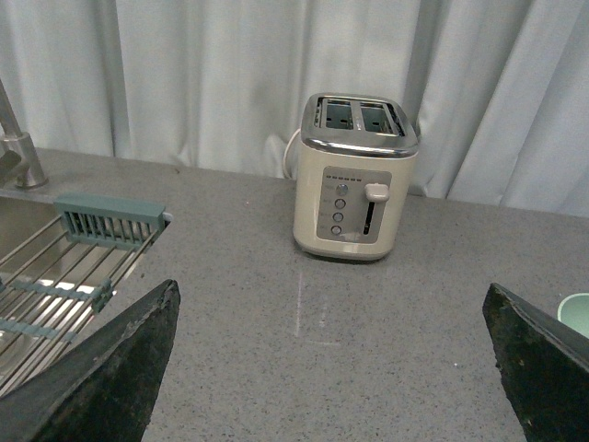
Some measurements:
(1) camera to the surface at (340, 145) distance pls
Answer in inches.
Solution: Close to 17.1 inches.
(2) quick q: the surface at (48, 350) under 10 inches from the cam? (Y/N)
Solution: N
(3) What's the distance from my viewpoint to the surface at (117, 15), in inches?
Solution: The camera is 25.3 inches from the surface at (117, 15).
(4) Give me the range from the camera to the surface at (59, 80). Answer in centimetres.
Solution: Roughly 71.5 centimetres from the viewpoint.
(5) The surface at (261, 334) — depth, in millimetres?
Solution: Estimated at 426 millimetres.
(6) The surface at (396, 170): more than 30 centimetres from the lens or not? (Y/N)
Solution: Y
